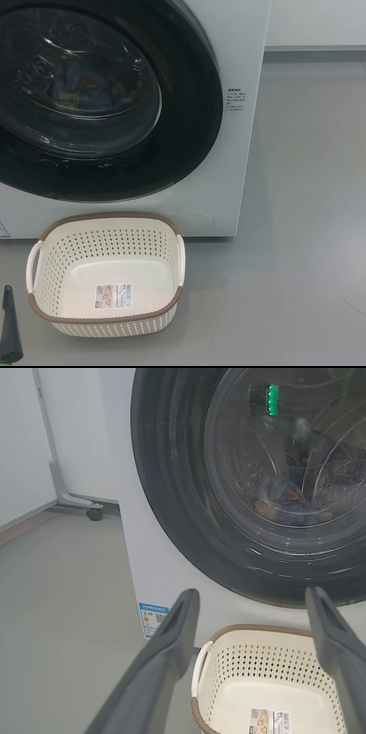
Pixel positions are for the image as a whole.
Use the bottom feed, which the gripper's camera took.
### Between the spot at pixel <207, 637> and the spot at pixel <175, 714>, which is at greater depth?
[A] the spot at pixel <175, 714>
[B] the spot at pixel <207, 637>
[B] the spot at pixel <207, 637>

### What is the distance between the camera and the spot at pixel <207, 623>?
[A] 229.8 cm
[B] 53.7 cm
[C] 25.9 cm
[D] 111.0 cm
[B] 53.7 cm

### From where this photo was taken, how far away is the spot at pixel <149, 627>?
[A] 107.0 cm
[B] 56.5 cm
[B] 56.5 cm

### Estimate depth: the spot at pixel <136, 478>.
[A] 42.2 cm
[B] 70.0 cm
[A] 42.2 cm

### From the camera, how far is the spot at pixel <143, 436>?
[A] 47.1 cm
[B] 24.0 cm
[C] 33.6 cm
[C] 33.6 cm

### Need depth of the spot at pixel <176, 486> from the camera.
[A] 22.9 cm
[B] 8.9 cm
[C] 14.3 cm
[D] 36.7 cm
[D] 36.7 cm

